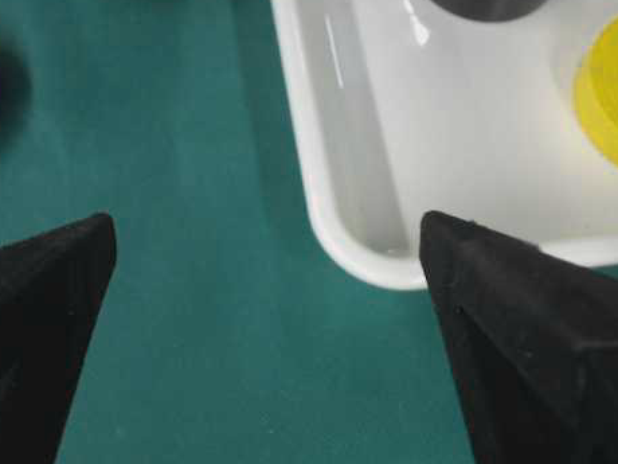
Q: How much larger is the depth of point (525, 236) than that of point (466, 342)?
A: 8.2 in
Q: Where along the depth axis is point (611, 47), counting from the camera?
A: 14.1 in
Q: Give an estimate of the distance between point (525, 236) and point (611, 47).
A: 3.4 in
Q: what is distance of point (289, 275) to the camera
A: 12.9 in
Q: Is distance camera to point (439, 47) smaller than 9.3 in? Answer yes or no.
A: no
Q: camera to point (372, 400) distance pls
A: 12.3 in
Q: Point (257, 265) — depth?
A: 12.9 in
